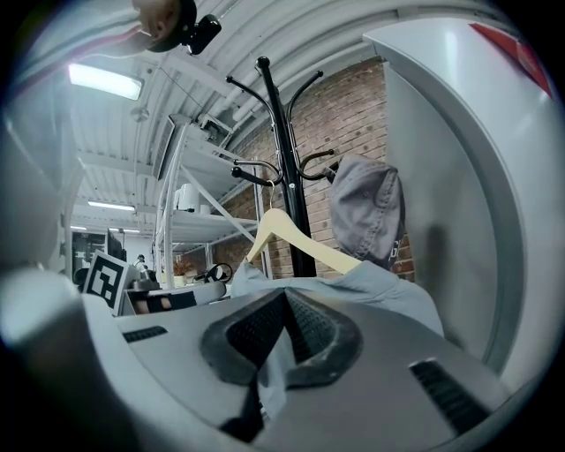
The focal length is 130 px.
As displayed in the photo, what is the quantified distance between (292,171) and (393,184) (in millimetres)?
204

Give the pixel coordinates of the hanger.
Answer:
(299,240)

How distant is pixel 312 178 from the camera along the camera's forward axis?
0.280m

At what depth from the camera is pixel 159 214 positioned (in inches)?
43.16

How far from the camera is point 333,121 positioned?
2.416ft

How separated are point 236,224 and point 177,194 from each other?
0.511 m

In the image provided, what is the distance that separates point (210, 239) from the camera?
53.63 inches

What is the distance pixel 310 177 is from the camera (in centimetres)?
28.3

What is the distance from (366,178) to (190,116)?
203.2 cm

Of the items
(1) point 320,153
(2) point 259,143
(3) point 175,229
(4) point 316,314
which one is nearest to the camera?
(4) point 316,314

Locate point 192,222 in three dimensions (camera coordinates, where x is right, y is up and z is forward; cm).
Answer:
(-53.2, 1.1, 68.5)

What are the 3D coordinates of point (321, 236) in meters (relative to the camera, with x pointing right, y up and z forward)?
(0.223, -0.072, 0.763)

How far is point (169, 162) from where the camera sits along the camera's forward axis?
1473 millimetres

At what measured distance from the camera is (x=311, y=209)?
81.5cm

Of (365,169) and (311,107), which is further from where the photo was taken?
(311,107)

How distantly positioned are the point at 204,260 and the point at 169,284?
1.274 meters

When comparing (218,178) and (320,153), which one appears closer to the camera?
(320,153)

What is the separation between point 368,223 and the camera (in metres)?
0.164
